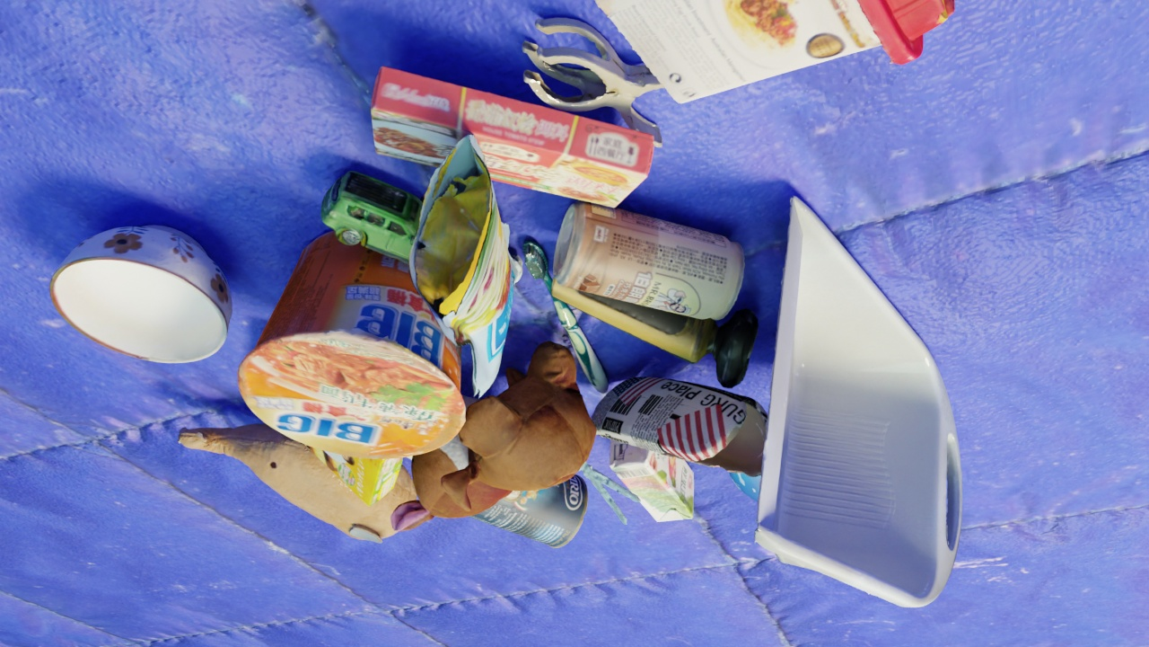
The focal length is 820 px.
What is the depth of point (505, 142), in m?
0.46
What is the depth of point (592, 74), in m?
0.44
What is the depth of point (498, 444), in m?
0.61
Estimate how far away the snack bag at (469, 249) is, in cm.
49.7
